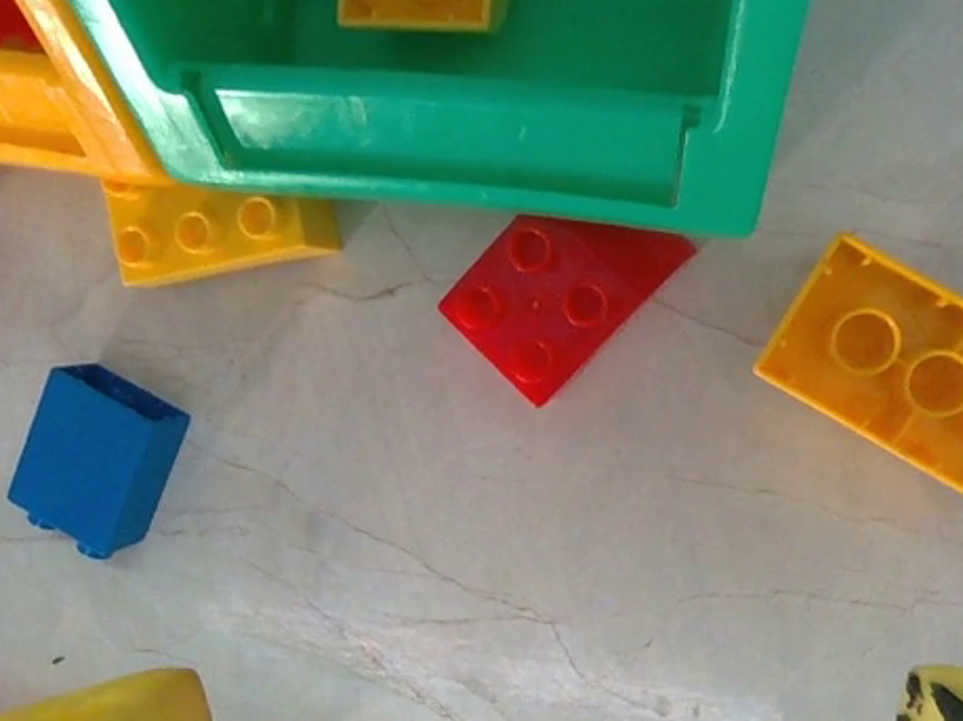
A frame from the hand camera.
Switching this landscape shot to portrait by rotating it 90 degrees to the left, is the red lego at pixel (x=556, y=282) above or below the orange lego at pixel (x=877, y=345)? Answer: below
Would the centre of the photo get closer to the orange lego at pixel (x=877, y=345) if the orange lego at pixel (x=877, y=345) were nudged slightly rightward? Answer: no
